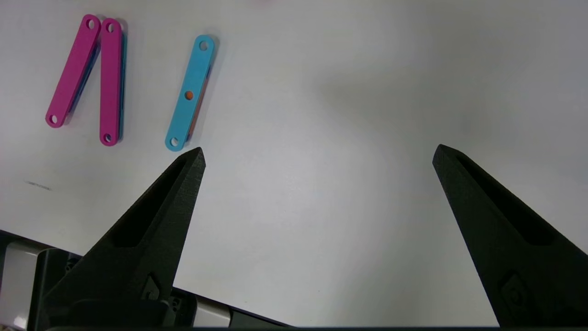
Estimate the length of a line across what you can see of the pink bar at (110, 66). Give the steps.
Actual size: about 12.8 cm
Opposite edges: (109, 145), (112, 19)
Size in pixels = sqrt((112 - 109)^2 + (145 - 19)^2) = 126 px
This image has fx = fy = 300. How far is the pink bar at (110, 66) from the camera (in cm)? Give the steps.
Depth = focal length * actual size / size in pixels = 300 * 12.8 / 126 = 30.5 cm
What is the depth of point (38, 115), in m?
0.34
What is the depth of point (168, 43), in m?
0.30
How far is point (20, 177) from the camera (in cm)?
35.9
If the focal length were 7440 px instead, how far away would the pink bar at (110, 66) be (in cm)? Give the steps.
Depth = focal length * actual size / size in pixels = 7440 * 12.8 / 126 = 755.8 cm
